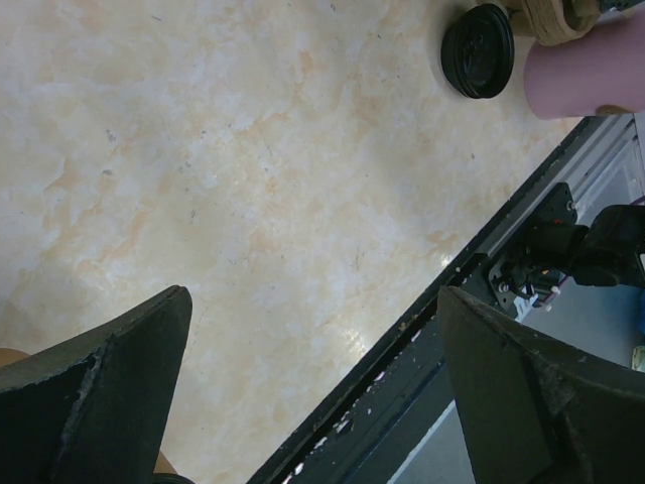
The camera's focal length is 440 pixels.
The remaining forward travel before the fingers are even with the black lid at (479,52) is 37 cm.
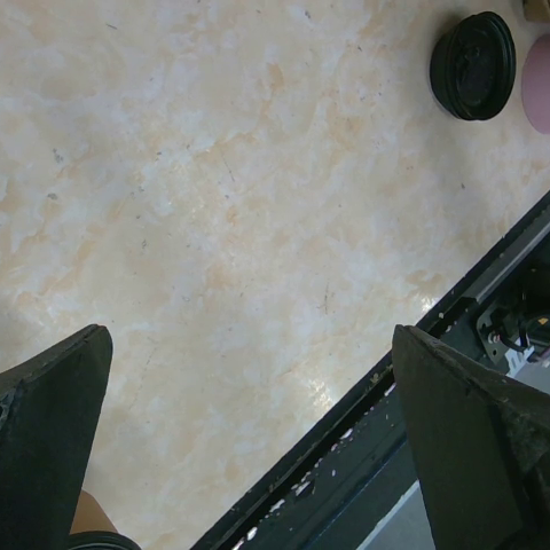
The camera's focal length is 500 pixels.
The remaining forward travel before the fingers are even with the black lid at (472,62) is 36 cm.
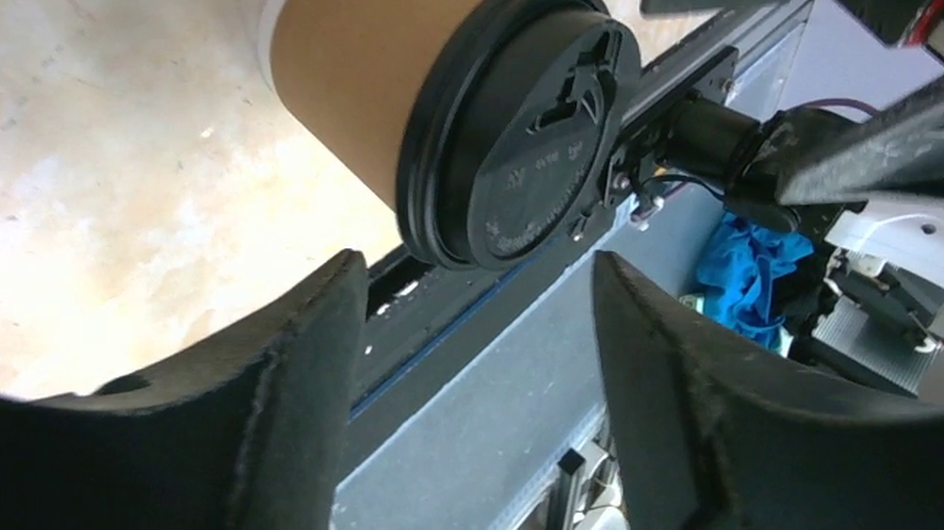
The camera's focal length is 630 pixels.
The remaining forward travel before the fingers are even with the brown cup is 7 cm.
